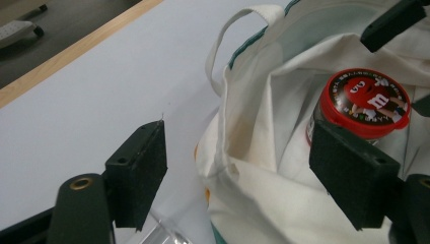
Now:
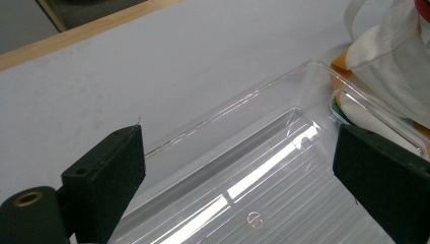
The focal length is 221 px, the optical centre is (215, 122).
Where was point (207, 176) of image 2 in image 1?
out of view
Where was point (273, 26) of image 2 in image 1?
[148, 94]
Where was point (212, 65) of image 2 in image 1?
[71, 171]
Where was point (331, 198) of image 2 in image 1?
out of view
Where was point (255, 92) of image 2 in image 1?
hidden
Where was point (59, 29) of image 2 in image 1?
out of view
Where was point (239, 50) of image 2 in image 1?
[106, 139]
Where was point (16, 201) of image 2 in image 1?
on the gripper
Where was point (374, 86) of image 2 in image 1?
[226, 204]
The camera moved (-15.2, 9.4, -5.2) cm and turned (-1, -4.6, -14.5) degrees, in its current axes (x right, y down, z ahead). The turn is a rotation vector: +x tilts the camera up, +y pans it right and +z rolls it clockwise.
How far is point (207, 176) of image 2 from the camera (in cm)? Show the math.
In image 1: out of view, so can't triangulate
Depth by eye ~ 23.1 cm
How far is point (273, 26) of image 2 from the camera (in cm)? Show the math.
In image 1: (148, 94)
Lens distortion: small
With the camera's turn undone = (148, 94) rotated by (1, 4.6, 14.5) degrees = (176, 77)
Shift in x = 176 - 273 = -97 px
Pixels from centre = 176 - 215 = -39 px
Depth = (focal length * move right - pixels from centre * move ahead) / shift = (221 * (-15.2) - (-39) * (-5.2)) / (-97) = (-3359.2 - 202.8) / (-97) = -3562 / (-97) = 36.7 cm
